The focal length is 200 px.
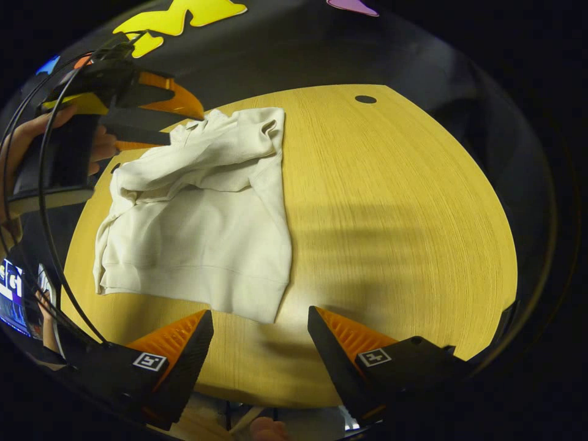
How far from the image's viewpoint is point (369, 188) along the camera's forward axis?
247 mm

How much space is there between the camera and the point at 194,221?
248mm

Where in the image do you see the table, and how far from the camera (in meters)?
[405, 202], 0.228 meters

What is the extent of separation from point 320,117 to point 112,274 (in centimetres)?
54.1

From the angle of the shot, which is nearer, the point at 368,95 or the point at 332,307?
the point at 332,307

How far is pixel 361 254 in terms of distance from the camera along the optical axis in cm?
20.5

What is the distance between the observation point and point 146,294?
21.3 centimetres

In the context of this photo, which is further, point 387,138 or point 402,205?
point 387,138

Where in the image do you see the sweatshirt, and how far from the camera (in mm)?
(200, 220), 247 mm

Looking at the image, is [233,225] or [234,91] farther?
[234,91]

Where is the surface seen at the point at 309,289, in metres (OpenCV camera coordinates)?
(0.019, 0.082, 0.195)

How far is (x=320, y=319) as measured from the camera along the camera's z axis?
0.125 metres

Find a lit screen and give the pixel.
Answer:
[10,294]

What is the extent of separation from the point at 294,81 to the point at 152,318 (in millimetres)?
728

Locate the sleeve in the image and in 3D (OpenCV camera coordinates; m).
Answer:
(210, 153), at (-0.131, -0.125, 0.279)

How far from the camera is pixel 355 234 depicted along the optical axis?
8.61 inches

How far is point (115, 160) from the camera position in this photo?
1.732 feet

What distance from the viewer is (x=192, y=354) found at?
0.075 m

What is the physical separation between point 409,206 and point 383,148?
0.417 ft

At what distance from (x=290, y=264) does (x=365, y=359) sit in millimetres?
145

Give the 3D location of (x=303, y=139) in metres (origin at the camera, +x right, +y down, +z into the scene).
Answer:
(0.022, -0.161, 0.321)
